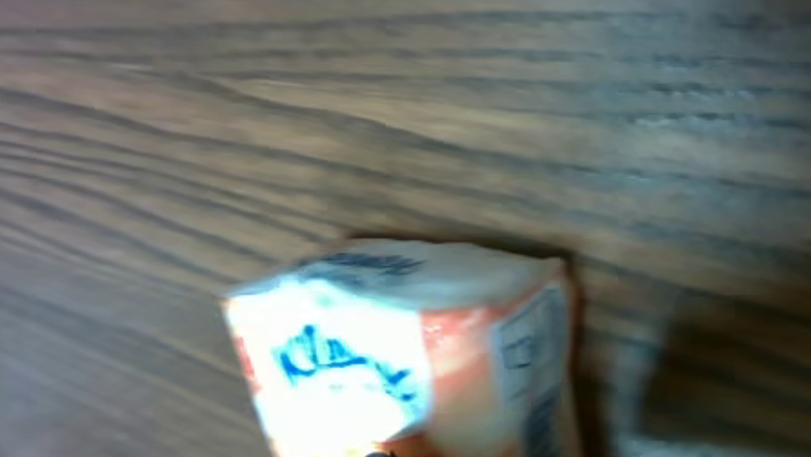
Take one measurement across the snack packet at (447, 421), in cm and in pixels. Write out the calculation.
Actual size ≈ 5.4 cm
Edge pixels: (267, 436), (572, 411)
Apparent size = √((572 − 267)² + (436 − 411)²) = 306 px
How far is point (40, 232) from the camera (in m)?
0.169
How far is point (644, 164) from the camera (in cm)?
8.7
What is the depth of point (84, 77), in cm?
13.6
